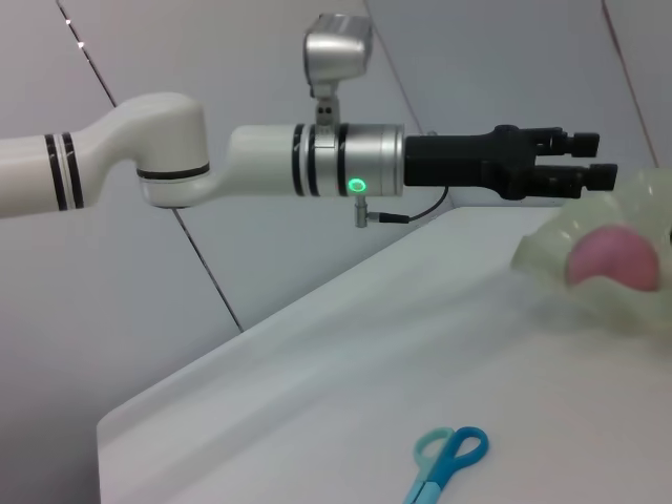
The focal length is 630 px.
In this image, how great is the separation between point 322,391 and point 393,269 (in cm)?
27.9

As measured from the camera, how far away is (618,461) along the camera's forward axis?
1.153 ft

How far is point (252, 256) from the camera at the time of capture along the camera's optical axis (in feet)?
2.943

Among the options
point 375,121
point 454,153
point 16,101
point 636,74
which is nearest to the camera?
point 454,153

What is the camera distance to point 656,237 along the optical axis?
1.826ft

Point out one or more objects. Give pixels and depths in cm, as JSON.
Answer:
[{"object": "peach", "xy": [618, 259], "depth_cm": 47.1}]

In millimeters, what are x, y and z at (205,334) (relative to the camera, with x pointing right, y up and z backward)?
(-191, -112, -881)

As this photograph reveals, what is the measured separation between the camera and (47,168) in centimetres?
43.8

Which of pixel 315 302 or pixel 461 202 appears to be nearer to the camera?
pixel 315 302

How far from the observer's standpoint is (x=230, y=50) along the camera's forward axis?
0.861 metres

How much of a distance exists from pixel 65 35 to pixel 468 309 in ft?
1.927

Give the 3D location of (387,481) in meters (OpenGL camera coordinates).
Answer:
(0.030, -0.152, -0.426)

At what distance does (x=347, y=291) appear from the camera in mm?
840

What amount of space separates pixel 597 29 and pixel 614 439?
1.304ft

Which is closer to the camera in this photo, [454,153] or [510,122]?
[454,153]

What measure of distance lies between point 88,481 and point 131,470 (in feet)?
0.855

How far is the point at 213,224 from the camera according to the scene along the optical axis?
2.865 feet

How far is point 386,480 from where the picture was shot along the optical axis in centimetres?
42.7
